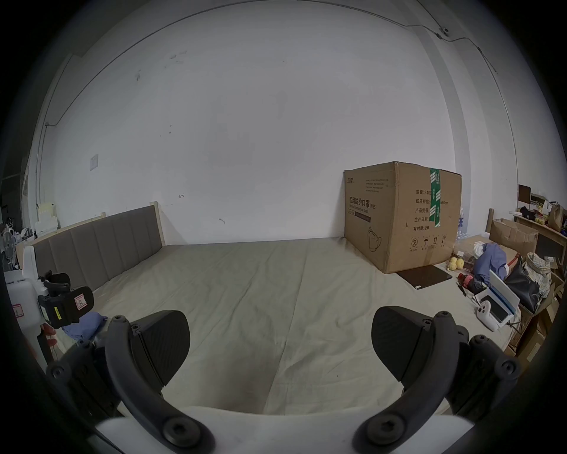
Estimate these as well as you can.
**For this photo, is the point at 222,328 or the point at 170,147 closer to the camera?**
point at 222,328

**What is the depth value of the point at 378,212 in mm? Just the number.**
727

**What's the depth to the point at 179,160 in mm? Just the number.**
1094

**Find the distance between the point at 186,255 and the camera. Use mm. Just the number.**
992

**Estimate the camera's range to the point at 199,140. Use mm. Just the number.**
1062

**distance camera the point at 224,170
Use mm. Just the number.**
1126

